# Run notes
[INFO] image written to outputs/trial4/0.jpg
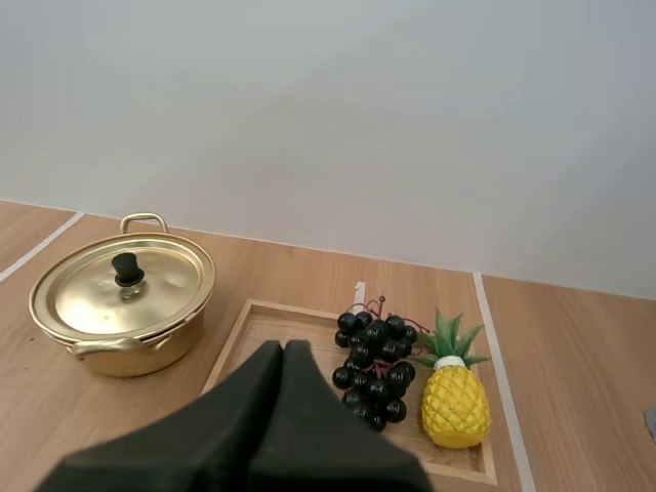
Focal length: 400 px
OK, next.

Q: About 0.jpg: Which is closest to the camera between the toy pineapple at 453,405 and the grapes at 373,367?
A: toy pineapple
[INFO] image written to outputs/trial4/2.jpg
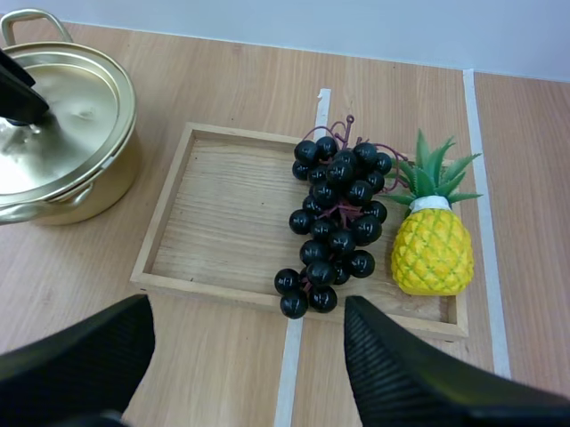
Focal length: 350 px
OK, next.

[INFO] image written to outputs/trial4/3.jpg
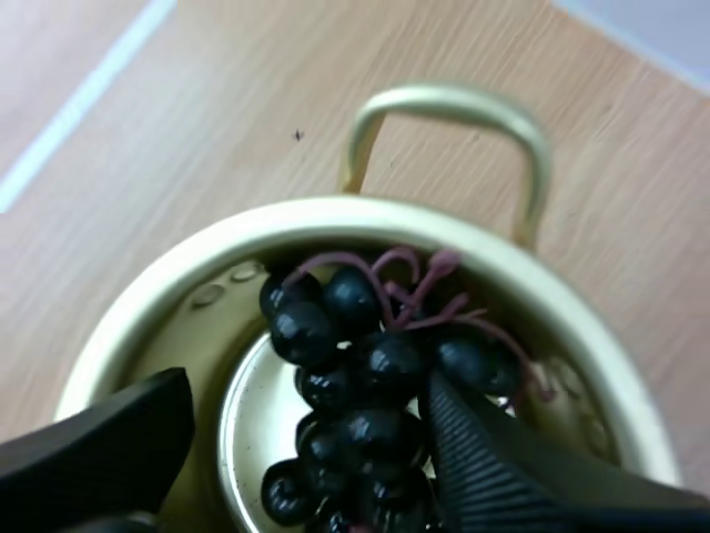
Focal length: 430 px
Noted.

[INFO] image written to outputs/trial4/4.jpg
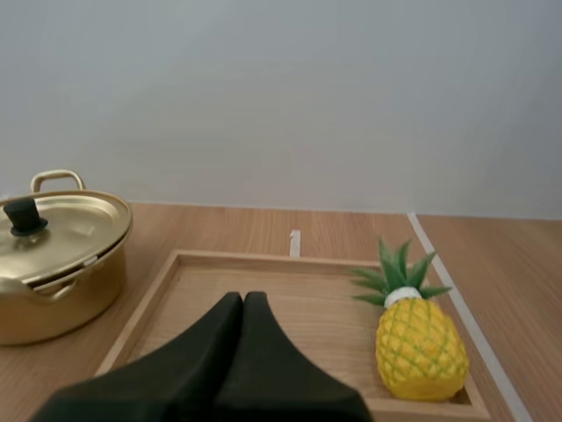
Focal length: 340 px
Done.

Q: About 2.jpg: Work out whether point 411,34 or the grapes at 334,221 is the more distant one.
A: point 411,34
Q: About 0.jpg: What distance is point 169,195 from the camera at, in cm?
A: 57.8
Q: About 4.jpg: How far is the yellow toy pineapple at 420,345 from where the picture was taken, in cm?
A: 21.6
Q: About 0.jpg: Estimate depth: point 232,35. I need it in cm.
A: 43.7
